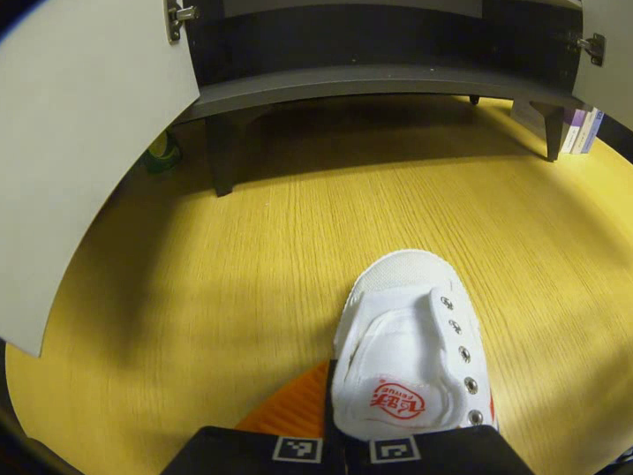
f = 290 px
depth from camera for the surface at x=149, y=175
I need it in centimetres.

Approx. 36.4 cm.

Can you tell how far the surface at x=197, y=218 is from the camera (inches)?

Approx. 11.1 in.

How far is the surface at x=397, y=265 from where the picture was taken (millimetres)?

Approx. 163 mm.

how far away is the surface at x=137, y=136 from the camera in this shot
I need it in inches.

Approx. 5.0 in.

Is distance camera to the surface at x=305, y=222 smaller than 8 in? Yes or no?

No.

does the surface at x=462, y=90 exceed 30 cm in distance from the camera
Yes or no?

No.

